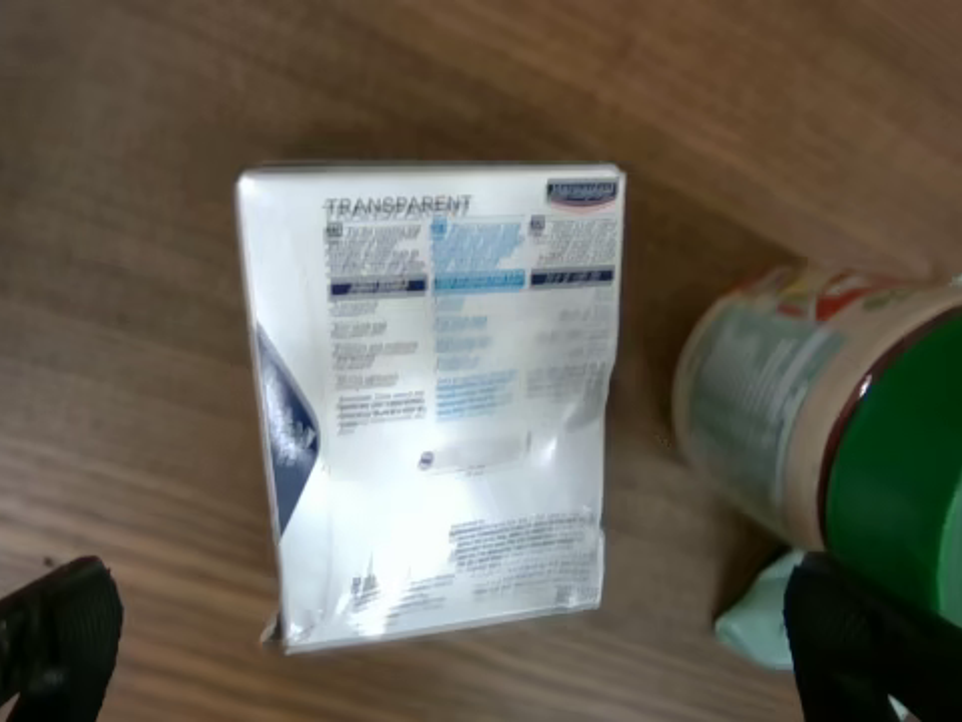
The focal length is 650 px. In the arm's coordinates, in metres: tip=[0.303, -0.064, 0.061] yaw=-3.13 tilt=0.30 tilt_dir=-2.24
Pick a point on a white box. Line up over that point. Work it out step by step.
White box: at (437, 410)
Spot straight below the gripper: (406, 461)
Gap right in the picture ≈ 0.007 m
Gap up in the picture ≈ 0.012 m
Picture right, in the arm's axes = (cos(yaw), sin(yaw)) = (cos(-3.13), sin(-3.13)) = (-1.000, -0.012)
Picture up, in the arm's axes = (-sin(yaw), cos(yaw)) = (0.012, -1.000)
Move = gap right * picture right + gap up * picture up = 0.007 * (-1.000, -0.012) + 0.012 * (0.012, -1.000) = (-0.007, -0.012) m
New position = tip + move = (0.303, -0.064) + (-0.007, -0.012) = (0.296, -0.076) m
Distance to move = sqrt((-0.007)^2 + (-0.012)^2) = 0.014 m
Lined up before the move (within 0.02 m)? 0.014 < 0.02, so yes
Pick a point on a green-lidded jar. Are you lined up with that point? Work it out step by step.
Green-lidded jar: at (936, 472)
Spot straight below the gripper: (406, 461)
Gap right in the picture ≈ 0.076 m
Gap up in the picture ≈ 0.016 m
Picture right, in the arm's axes = (cos(yaw), sin(yaw)) = (cos(-3.13), sin(-3.13)) = (-1.000, -0.012)
Picture up, in the arm's axes = (-sin(yaw), cos(yaw)) = (0.012, -1.000)
Move = gap right * picture right + gap up * picture up = 0.076 * (-1.000, -0.012) + 0.016 * (0.012, -1.000) = (-0.076, -0.017) m
New position = tip + move = (0.303, -0.064) + (-0.076, -0.017) = (0.227, -0.081) m
Distance to move = sqrt((-0.076)^2 + (-0.017)^2) = 0.078 m
Lined up (within 0.02 m)? 0.078 >= 0.02, so no
